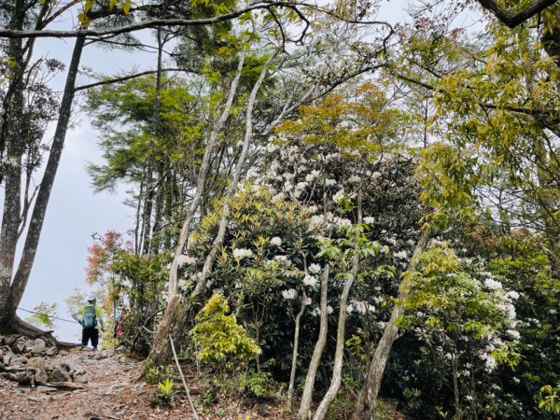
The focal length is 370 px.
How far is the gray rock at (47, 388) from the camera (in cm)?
520.3
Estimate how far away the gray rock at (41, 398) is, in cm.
486.7
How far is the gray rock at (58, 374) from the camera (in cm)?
557.8
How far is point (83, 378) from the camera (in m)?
5.74
